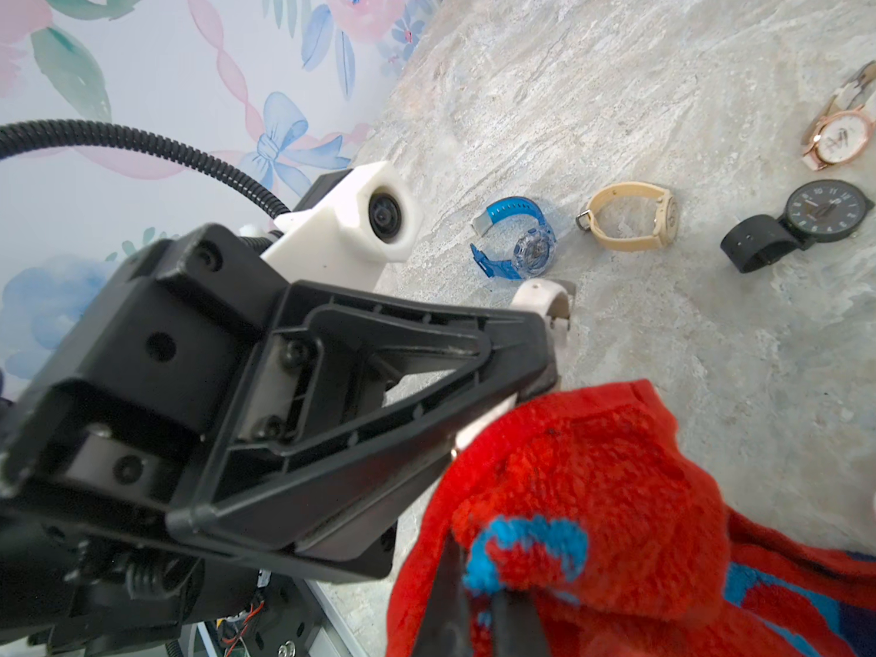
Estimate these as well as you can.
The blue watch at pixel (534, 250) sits 13 in from the camera.
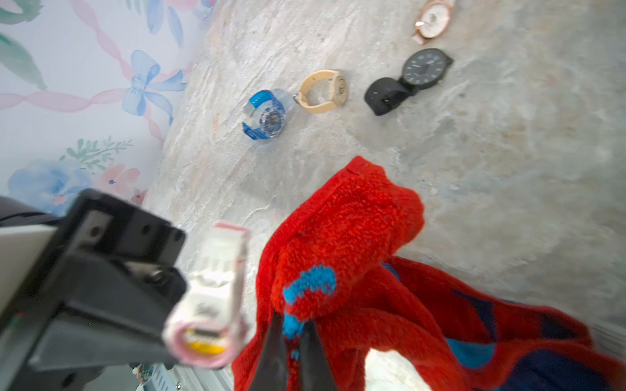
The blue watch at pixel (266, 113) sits 12 in from the camera.
